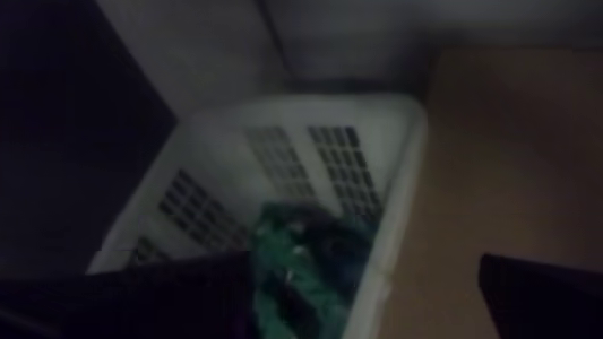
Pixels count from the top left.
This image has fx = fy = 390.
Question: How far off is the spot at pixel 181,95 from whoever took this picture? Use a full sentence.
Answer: The depth of the spot at pixel 181,95 is 114.1cm.

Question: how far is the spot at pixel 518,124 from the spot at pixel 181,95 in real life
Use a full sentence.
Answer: The actual distance between the spot at pixel 181,95 and the spot at pixel 518,124 is close to 99.1cm.

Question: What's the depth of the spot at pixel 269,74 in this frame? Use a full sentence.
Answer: The camera depth at the spot at pixel 269,74 is 90.2cm.

